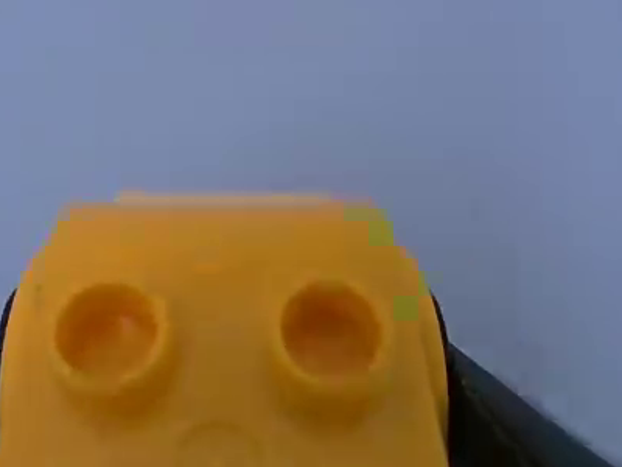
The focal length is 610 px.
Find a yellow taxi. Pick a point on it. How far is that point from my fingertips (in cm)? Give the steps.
Where the fingertips would meet: at (225, 377), depth ~ 9.5 cm
Yellow taxi: at (221, 450), depth ~ 6.7 cm
Forward = object depth - fingertip depth = 6.7 - 9.5 = -2.8 cm
Right of the fingertips ~ -0.1 cm
Down from the fingertips ~ -0.2 cm
Total distance = sqrt(forward**2 + right**2 + down**2) = sqrt((-2.8)**2 + (-0.1)**2 + (-0.2)**2) = 2.8 cm
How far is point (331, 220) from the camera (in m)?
0.082
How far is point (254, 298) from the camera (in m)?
0.074
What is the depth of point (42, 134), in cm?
14.7
